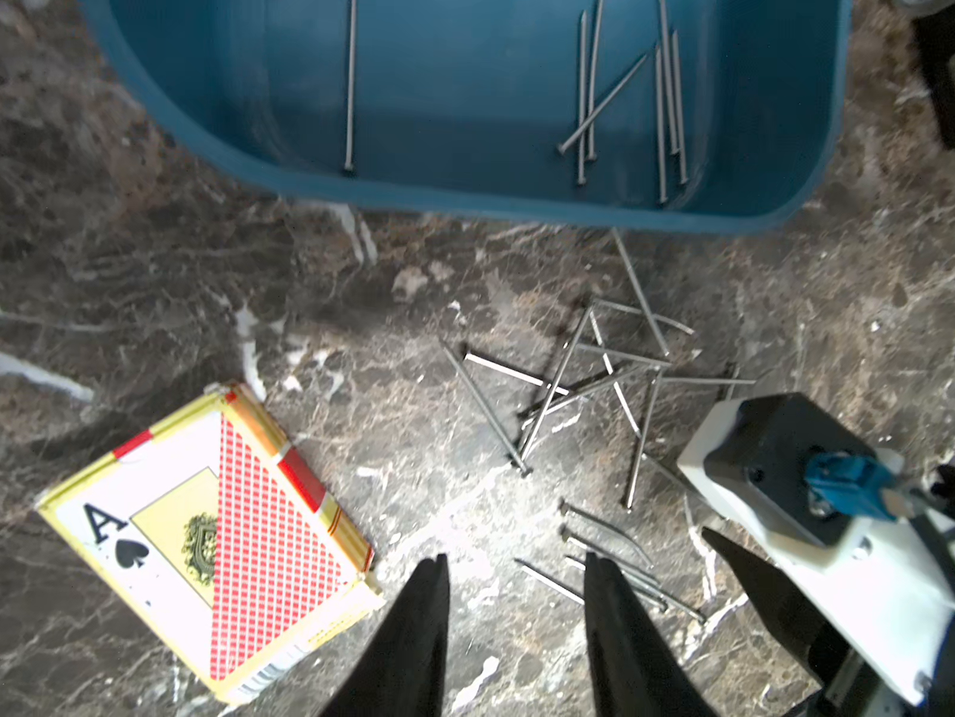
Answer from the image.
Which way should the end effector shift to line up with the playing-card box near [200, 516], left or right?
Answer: Left.
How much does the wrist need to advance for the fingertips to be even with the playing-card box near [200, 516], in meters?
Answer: 0.044 m.
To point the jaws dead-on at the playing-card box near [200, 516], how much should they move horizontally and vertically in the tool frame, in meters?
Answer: 0.118 m to the left; 0.031 m down.
